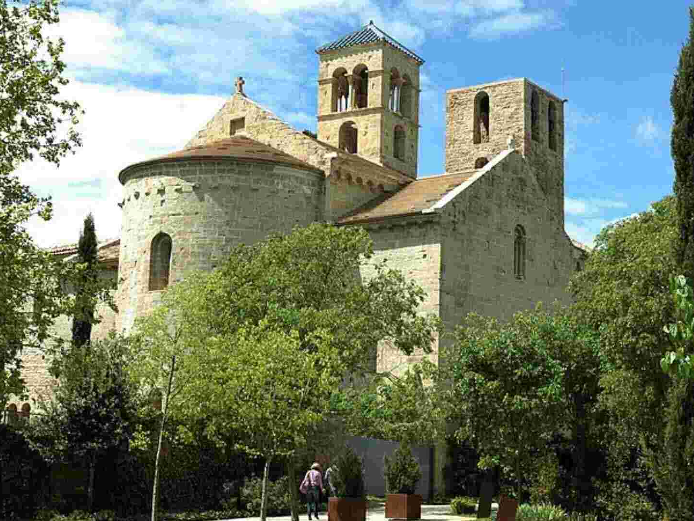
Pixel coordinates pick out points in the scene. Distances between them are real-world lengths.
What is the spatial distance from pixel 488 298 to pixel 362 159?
725 cm

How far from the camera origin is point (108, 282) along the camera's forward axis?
65.1 ft

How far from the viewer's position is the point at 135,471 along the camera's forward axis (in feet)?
92.8

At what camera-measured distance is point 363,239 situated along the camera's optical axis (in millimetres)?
29516

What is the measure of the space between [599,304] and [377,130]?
21305 mm

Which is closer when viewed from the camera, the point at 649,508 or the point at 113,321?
the point at 649,508

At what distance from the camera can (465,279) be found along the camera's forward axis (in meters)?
33.9

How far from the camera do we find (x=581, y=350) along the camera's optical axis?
2702 cm

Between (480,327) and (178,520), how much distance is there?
380 inches

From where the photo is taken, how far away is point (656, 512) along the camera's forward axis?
2556 cm

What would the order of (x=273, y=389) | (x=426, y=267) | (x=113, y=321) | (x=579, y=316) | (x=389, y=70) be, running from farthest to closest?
1. (x=389, y=70)
2. (x=113, y=321)
3. (x=426, y=267)
4. (x=579, y=316)
5. (x=273, y=389)

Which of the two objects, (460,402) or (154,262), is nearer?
(460,402)

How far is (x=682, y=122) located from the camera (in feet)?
65.8

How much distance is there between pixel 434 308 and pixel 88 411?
36.4 ft

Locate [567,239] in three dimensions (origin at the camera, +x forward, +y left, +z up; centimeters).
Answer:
(3951, -817, 76)

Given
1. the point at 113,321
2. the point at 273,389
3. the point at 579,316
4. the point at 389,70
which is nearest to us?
the point at 273,389

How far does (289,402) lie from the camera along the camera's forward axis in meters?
23.9

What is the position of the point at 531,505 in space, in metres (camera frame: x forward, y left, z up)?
(25.85, -4.49, -5.94)

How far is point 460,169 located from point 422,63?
7266 millimetres

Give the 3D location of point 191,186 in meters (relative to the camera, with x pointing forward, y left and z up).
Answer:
(34.93, 5.12, 2.42)

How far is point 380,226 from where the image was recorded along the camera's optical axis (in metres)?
34.6

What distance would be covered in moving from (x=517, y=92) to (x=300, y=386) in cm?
2293

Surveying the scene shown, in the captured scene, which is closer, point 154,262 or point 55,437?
point 55,437
